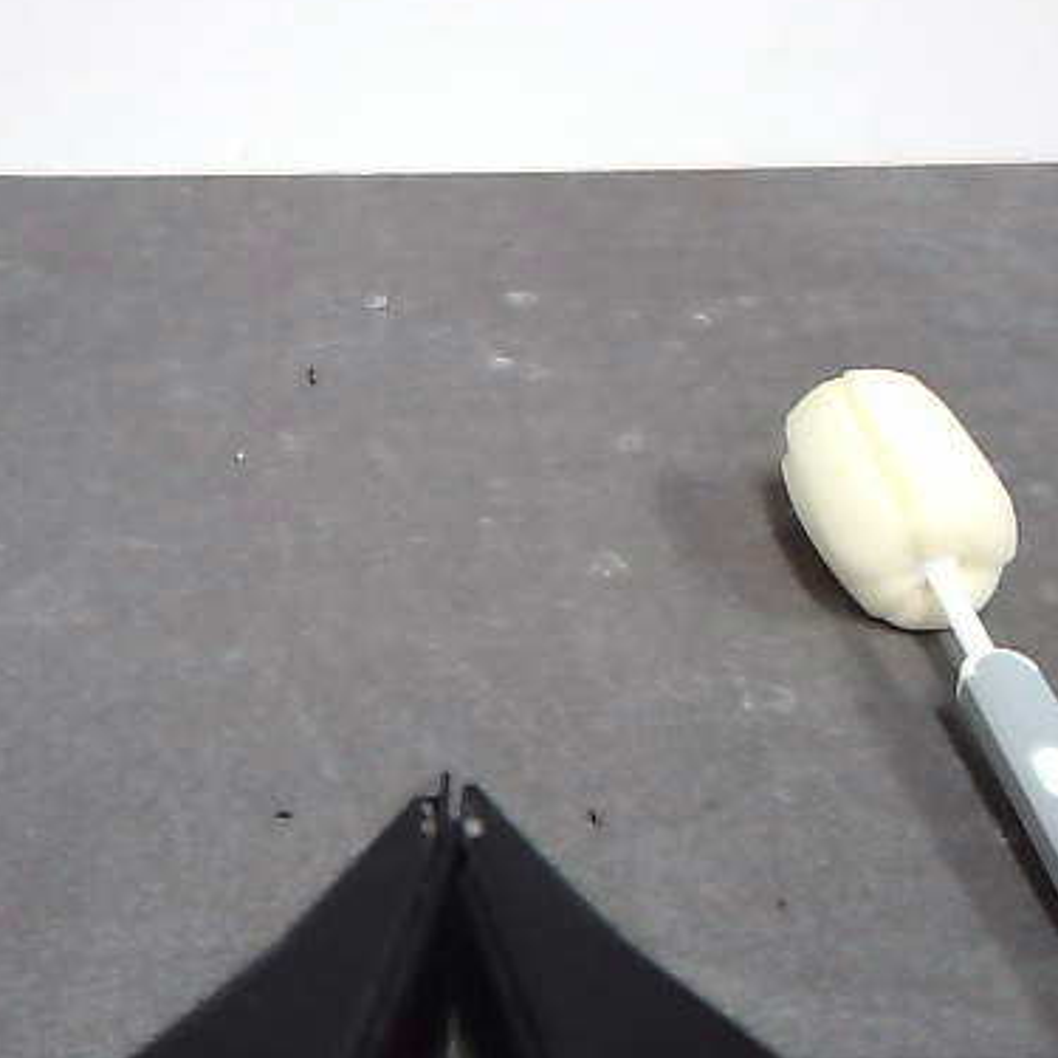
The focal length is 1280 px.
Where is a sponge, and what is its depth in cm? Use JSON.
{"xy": [895, 489], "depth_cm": 34.9}
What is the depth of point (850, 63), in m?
0.699
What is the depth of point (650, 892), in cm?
28.0
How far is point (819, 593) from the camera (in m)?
0.379
